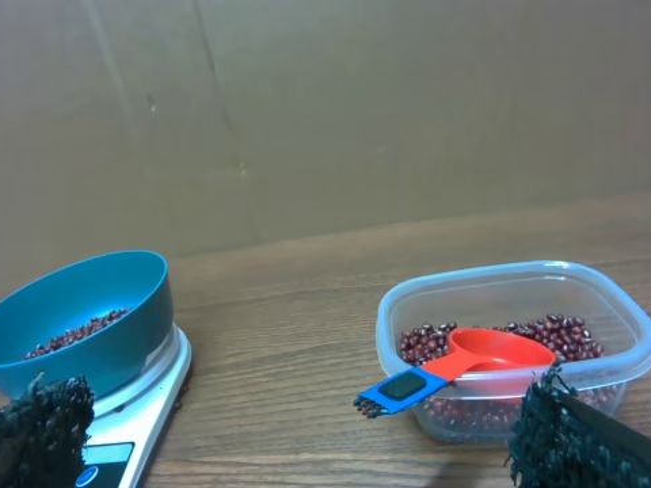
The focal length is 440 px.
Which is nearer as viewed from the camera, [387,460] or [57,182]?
[387,460]

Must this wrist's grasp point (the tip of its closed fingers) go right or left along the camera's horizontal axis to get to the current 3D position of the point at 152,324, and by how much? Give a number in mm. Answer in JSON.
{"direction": "left", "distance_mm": 134}

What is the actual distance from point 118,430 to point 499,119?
531 mm

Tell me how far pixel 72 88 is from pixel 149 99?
110 millimetres

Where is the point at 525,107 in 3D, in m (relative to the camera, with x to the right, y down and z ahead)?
(0.246, -0.168, 0.548)

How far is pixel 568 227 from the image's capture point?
527mm

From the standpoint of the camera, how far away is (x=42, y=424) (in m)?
0.075

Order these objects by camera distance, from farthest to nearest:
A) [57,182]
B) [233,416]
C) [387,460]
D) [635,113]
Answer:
[57,182]
[635,113]
[233,416]
[387,460]

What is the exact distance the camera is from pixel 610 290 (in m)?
0.296

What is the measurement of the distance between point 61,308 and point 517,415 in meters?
0.408

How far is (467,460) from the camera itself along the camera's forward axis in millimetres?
282

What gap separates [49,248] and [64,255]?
1.04 inches

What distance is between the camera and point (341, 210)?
62.7cm

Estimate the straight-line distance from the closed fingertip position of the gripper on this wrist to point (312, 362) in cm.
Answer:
30.8

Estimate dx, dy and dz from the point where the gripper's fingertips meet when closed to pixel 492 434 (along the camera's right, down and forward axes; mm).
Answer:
(108, 84, 183)

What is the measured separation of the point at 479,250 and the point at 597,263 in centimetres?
11.6

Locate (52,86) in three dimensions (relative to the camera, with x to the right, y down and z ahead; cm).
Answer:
(-37.4, -21.6, 58.2)

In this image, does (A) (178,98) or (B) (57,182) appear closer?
(A) (178,98)

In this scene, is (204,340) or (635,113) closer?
(204,340)

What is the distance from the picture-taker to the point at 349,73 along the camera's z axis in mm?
547

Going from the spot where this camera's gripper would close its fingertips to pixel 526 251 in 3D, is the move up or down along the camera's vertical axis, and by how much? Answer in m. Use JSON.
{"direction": "up", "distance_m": 0.026}

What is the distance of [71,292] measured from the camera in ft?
1.404

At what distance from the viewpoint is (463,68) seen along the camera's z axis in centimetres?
53.4

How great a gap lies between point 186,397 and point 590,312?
327 millimetres

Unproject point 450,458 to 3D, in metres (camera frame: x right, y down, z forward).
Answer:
(0.080, 0.138, 0.285)

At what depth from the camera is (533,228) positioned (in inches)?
21.24

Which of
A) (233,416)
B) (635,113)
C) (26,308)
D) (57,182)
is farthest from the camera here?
(57,182)
